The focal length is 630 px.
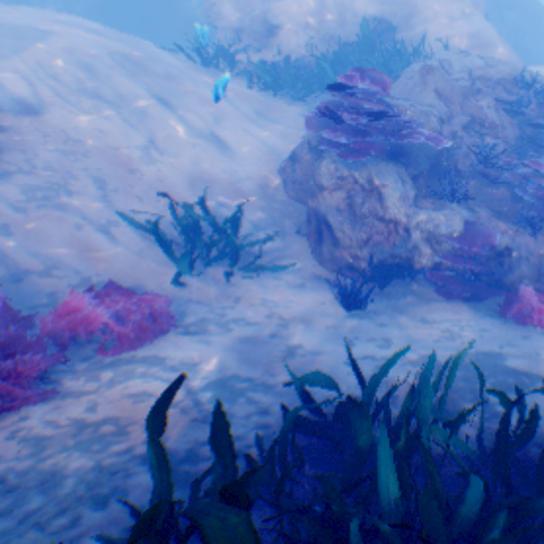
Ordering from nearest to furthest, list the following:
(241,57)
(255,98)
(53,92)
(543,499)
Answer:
(543,499) → (53,92) → (255,98) → (241,57)

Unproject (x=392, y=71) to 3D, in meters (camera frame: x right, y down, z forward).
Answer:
(2.75, -4.67, 13.86)

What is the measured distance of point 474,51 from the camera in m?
14.5

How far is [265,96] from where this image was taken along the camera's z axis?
13.7 meters

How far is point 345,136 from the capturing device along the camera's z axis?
879 centimetres

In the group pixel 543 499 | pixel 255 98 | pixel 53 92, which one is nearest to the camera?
pixel 543 499

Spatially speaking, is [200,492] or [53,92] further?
[53,92]

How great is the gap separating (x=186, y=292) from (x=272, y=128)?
524 cm

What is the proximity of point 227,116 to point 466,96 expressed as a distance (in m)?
4.65

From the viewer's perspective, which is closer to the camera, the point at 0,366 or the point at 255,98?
the point at 0,366

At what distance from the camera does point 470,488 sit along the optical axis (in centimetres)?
387

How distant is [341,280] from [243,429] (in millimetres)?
3429

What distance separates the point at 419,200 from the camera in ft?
29.3

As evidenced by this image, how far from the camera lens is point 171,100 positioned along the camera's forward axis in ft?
37.8

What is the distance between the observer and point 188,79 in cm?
1275

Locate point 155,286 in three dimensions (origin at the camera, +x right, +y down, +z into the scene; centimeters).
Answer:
(-137, 9, 855)

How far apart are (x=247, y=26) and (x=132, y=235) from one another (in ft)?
29.4

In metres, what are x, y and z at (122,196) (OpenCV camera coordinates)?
(-2.03, -1.16, 9.50)

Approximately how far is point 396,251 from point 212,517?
6205 millimetres

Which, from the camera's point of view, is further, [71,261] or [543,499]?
[71,261]

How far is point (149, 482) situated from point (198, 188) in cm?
607

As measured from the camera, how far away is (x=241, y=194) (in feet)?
34.9

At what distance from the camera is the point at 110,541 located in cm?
385
